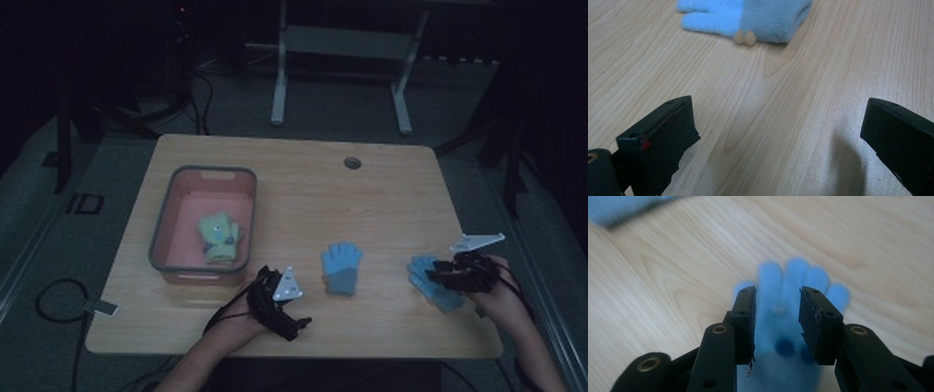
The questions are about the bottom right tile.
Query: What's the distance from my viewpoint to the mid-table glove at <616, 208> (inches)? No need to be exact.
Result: Around 6 in.
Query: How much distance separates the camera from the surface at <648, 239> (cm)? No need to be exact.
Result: Around 16 cm.
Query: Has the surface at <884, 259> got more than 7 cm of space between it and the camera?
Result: Yes.
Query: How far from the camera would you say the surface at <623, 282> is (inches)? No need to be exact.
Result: Around 6 in.
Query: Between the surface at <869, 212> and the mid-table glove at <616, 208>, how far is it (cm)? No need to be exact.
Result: Around 24 cm.
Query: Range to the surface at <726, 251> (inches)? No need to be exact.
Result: Around 6 in.
